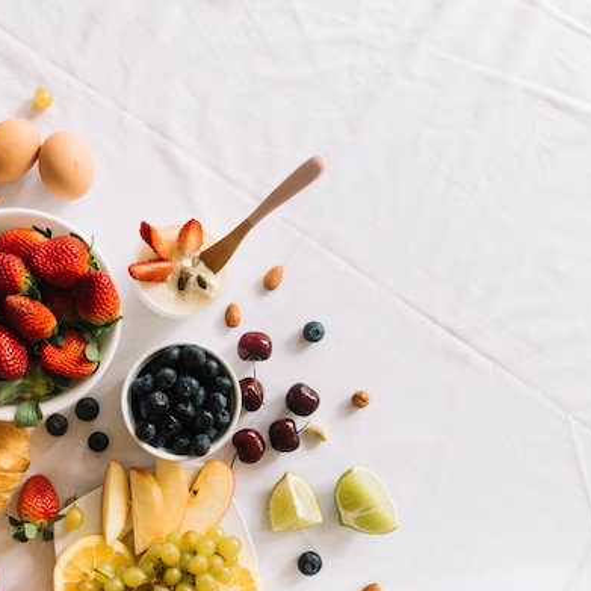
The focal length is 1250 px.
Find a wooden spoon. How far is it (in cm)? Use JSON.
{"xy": [262, 210], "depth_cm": 93.7}
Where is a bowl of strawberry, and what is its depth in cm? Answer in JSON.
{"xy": [12, 316], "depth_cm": 87.2}
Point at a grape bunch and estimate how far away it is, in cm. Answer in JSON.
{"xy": [160, 578], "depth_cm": 95.5}
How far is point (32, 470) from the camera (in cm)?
100.5
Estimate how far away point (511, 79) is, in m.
1.034
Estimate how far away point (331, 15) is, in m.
1.023
